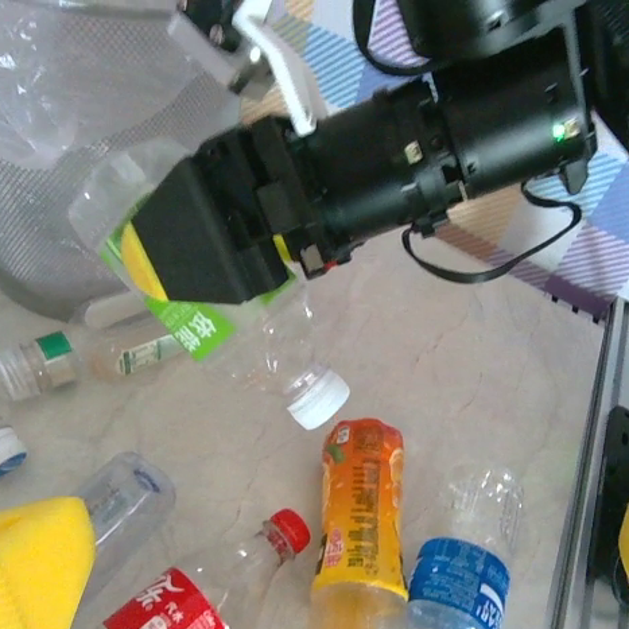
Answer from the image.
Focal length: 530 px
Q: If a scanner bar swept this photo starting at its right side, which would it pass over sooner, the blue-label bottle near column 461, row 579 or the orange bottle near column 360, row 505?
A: The blue-label bottle.
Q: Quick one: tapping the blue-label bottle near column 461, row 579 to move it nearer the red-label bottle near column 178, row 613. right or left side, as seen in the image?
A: Right.
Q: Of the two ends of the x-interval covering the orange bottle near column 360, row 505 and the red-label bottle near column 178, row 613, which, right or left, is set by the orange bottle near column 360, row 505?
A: Right.
